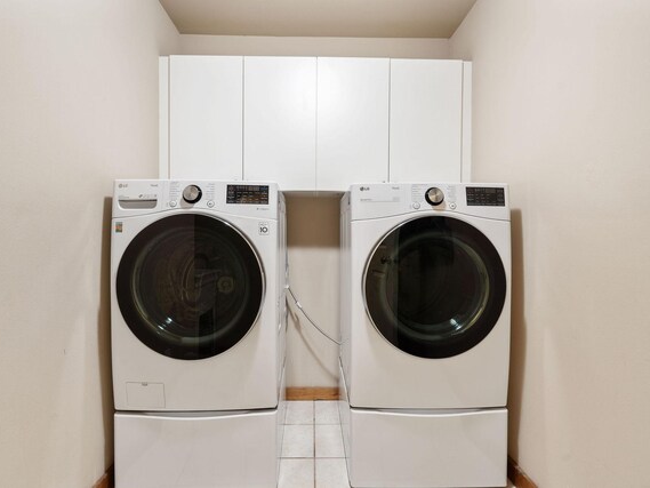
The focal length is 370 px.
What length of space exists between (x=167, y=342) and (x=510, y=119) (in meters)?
1.74

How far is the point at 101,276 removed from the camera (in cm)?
145

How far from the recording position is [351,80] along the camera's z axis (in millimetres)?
2020

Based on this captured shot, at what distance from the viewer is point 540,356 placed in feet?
4.67

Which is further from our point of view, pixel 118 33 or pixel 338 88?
pixel 338 88

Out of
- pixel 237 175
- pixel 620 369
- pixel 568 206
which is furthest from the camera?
pixel 237 175

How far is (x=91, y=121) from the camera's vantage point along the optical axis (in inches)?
54.8

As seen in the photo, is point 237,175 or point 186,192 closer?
point 186,192

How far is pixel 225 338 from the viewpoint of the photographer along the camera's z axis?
144 centimetres

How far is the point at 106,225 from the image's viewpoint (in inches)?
58.8

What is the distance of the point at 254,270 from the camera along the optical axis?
1.45 metres

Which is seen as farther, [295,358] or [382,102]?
[295,358]

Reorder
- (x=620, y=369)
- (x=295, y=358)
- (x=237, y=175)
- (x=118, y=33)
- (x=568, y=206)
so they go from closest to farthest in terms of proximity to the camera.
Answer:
(x=620, y=369) → (x=568, y=206) → (x=118, y=33) → (x=237, y=175) → (x=295, y=358)

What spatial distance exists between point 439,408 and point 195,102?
75.5 inches

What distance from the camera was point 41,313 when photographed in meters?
1.14

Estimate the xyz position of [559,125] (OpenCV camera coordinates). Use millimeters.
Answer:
(835, -424, 1324)

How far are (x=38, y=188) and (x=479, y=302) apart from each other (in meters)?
1.60

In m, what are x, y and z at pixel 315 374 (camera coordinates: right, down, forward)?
(-0.06, 0.86, 2.42)

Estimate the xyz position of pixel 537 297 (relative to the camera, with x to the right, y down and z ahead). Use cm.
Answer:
(83, 21, 145)

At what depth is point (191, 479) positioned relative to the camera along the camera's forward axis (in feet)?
4.79

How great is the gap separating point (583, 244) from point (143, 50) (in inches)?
81.7

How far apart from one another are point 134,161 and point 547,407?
80.0 inches

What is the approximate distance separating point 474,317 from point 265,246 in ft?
2.91
